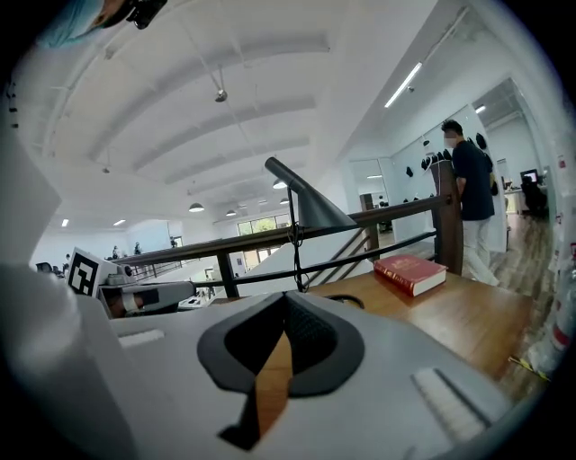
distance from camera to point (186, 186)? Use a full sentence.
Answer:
Seen from the camera, point (186, 186) lies at a depth of 5.04 meters.
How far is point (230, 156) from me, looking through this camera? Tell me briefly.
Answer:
The photo places point (230, 156) at a depth of 4.26 meters.
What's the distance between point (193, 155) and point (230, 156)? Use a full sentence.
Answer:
In the real scene, point (193, 155) and point (230, 156) are separated by 1.26 meters, point to point.
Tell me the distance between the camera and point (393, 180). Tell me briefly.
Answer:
Point (393, 180) appears at a camera distance of 3.13 meters.
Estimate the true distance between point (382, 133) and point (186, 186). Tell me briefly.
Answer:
The distance from point (382, 133) to point (186, 186) is 7.31 meters.
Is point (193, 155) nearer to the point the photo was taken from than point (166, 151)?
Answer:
No
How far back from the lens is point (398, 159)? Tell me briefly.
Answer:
From the lens, point (398, 159) is about 2.82 meters away.
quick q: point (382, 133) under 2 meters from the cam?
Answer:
No
